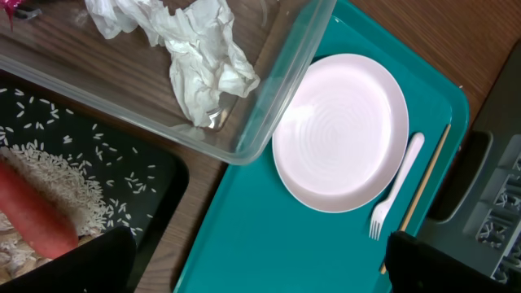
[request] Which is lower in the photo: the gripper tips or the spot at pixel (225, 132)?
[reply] the gripper tips
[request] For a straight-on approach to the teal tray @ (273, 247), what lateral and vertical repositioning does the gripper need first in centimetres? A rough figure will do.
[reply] right 2cm, down 18cm
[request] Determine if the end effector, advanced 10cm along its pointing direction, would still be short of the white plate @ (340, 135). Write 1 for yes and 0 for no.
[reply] 1
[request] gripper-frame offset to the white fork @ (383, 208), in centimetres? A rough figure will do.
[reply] right 17cm, down 16cm, forward 22cm
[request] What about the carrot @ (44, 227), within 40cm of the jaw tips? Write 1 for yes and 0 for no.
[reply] 1
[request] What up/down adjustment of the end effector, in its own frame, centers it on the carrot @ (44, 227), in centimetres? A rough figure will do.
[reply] down 9cm
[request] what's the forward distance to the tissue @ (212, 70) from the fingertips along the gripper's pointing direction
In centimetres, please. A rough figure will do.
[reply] about 19cm
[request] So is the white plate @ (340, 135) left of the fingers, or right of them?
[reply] right
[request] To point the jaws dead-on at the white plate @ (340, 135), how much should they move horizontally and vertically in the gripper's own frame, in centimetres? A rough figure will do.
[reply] right 10cm, down 6cm
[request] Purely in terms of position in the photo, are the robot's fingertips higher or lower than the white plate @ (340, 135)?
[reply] lower
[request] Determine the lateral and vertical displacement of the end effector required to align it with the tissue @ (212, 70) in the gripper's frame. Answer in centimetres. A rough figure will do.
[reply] left 5cm, up 3cm
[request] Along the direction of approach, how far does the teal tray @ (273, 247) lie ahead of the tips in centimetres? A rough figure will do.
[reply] about 17cm
